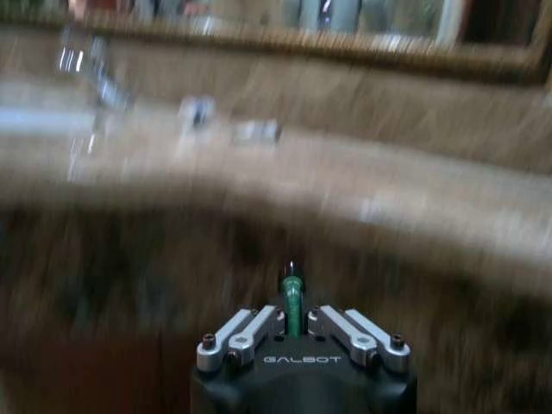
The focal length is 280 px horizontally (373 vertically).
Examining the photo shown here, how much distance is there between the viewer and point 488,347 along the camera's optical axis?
0.308 meters

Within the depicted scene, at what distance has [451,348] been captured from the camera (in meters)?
0.319

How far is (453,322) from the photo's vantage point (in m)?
0.311

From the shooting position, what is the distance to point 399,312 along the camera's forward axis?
1.059ft

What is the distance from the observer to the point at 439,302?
30.9 centimetres

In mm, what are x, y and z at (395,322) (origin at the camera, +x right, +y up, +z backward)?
(136, -95, -326)

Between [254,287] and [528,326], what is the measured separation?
0.989ft

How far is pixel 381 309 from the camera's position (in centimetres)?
32.5

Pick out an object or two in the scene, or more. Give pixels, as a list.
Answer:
- tube [292,298]

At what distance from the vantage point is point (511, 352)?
0.999 feet

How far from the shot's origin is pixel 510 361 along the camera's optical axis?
0.308 metres

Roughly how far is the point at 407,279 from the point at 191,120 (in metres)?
0.496

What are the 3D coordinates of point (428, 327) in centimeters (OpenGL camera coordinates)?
(17.0, -9.8, -31.8)

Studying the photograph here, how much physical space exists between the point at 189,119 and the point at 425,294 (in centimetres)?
52.0
